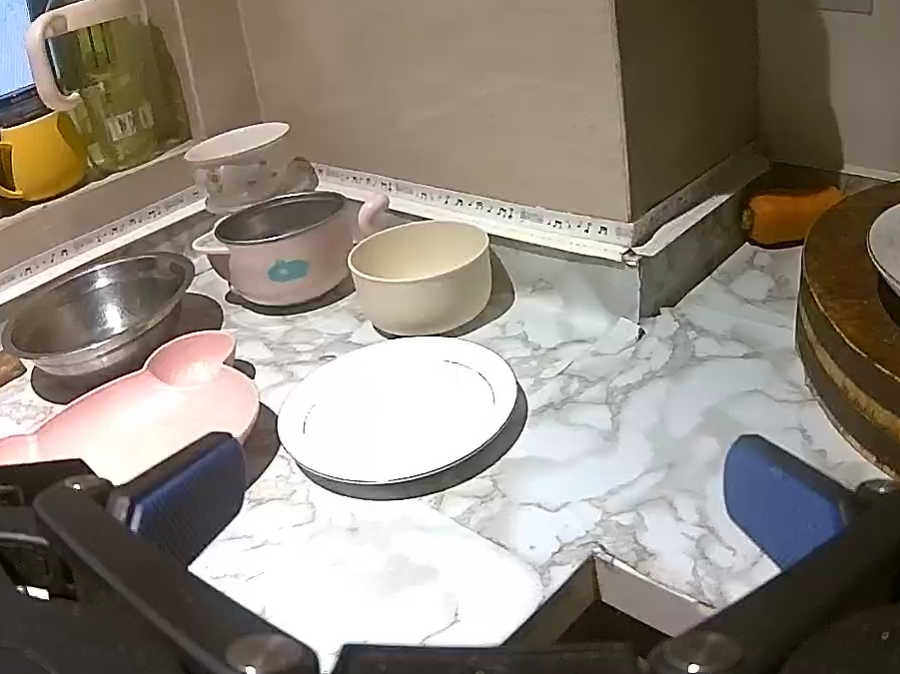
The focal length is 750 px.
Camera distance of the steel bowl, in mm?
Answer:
About 643 millimetres.
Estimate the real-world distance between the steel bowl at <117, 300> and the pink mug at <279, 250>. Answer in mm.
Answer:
About 186 millimetres.
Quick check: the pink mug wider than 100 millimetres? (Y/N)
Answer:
Y.
